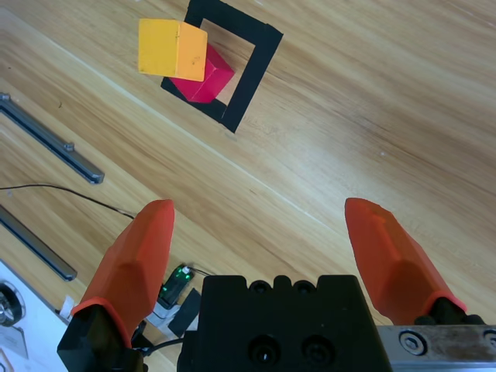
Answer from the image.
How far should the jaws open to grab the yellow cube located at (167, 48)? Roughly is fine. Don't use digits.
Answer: two inches
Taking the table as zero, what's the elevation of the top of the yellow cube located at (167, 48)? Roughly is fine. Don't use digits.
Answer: three inches
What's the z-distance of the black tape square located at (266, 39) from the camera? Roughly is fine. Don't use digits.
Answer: eleven inches
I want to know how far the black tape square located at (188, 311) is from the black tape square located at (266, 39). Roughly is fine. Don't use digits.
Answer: thirteen inches
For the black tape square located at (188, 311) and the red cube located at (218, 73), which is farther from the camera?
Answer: the black tape square
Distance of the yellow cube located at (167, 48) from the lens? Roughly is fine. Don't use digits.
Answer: nine inches
